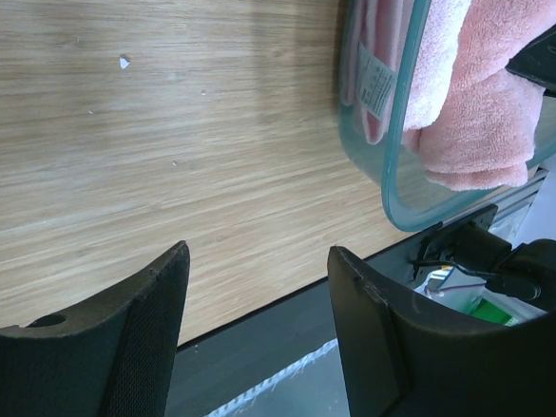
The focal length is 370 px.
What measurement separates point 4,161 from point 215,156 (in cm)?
10.7

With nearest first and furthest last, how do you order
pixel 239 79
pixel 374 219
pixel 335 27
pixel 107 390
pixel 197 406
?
pixel 107 390, pixel 239 79, pixel 335 27, pixel 197 406, pixel 374 219

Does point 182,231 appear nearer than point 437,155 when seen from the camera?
Yes

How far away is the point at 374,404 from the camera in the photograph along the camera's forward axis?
0.09 m

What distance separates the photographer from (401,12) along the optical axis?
190 mm

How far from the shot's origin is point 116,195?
0.20 meters

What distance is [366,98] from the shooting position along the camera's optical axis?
22.7 centimetres

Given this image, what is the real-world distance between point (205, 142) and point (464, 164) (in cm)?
18.7

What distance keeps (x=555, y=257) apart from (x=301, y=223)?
34.6 centimetres

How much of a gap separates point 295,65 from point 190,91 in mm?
72

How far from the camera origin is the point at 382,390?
0.08m

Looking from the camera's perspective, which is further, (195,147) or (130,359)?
(195,147)

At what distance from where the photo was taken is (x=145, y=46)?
0.565 ft

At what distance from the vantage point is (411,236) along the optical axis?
1.536ft

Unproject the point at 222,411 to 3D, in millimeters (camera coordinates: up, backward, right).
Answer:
(-204, -374, -55)

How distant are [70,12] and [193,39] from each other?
56 millimetres

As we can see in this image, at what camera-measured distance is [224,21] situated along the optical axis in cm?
19.0

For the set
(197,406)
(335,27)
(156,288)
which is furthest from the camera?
(197,406)

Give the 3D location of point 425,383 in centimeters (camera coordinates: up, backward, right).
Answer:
(-2.9, -6.3, 2.5)

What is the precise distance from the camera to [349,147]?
28.2cm

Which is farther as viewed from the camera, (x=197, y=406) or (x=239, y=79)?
(x=197, y=406)

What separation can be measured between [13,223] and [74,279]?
0.160 ft

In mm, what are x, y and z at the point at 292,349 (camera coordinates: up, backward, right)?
(-152, -404, 15)
